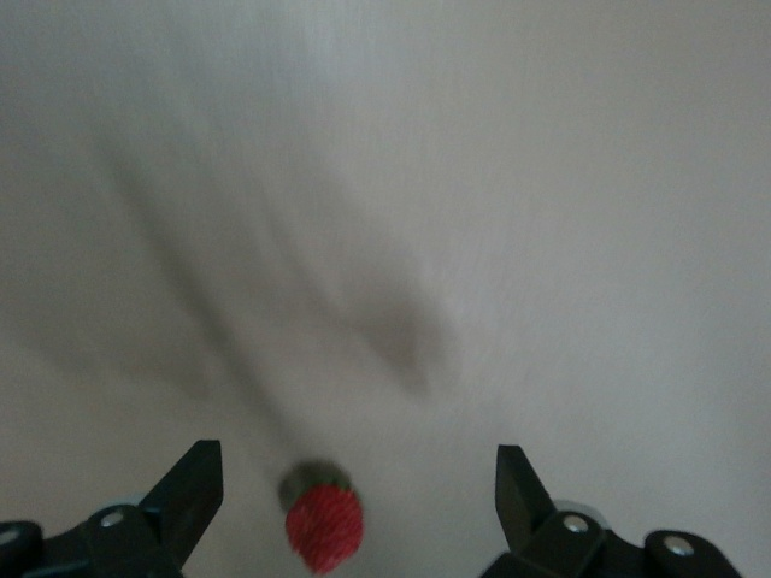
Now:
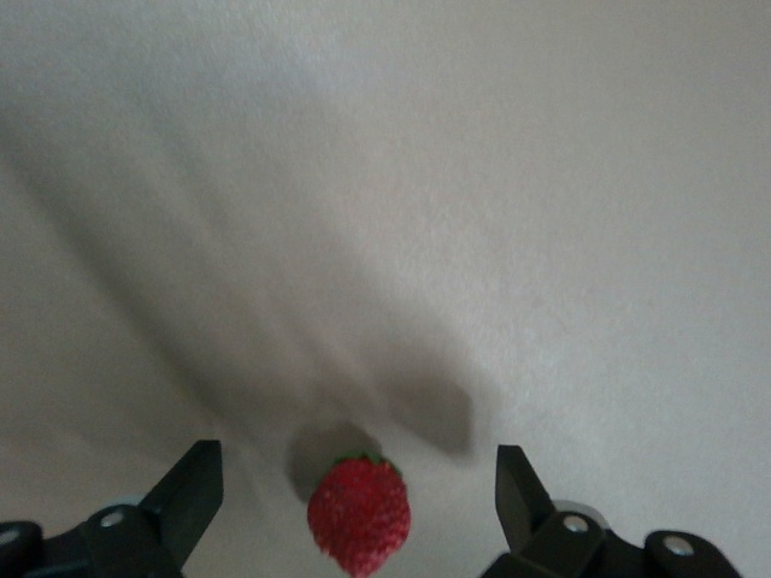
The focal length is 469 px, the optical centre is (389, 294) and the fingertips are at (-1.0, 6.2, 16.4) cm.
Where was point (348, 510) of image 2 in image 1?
[316, 524]
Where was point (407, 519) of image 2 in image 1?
[360, 534]
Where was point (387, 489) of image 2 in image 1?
[348, 510]
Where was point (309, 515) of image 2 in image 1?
[288, 520]
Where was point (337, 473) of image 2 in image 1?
[312, 495]
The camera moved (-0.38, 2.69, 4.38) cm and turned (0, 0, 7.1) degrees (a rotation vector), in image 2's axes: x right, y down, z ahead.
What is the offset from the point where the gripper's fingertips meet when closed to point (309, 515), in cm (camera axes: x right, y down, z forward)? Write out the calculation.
Same point in image 1: (288, 520)
Lens distortion: small
With the camera's turn undone = (288, 520) rotated by (0, 0, -7.1) degrees = (317, 531)
Disparity in y = 531 - 515 = 16 px
Pixels from centre = 531 - 294 = 237 px
Depth = (focal length * move down - pixels from centre * move ahead) / disparity = (469 * 2.69 - 237 * 4.38) / 16 = (1261.61 - 1038.06) / 16 = 223.55 / 16 = 14.0 cm
Right of the camera = (x - centre x) * depth / focal length = (309 - 389) * 14.0 / 469 = -2.4 cm
Down from the camera = (y - centre y) * depth / focal length = (515 - 294) * 14.0 / 469 = 6.6 cm
From the fingertips = (right, down, depth) - fingertips = (-2.4, 6.6, 14.0) - (-1.0, 6.2, 16.4) = (-1.4, 0.4, -2.4) cm
Between the fingers? maybe
